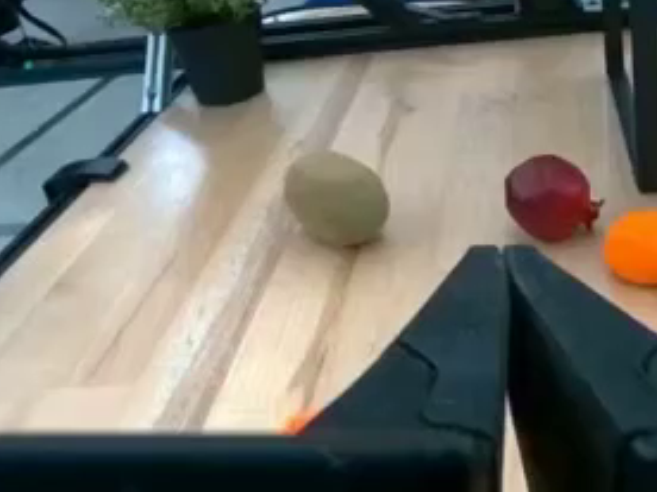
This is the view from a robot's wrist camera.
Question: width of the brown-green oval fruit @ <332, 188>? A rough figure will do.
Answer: approx. 7 cm

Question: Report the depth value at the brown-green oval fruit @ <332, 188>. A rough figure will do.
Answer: approx. 45 cm

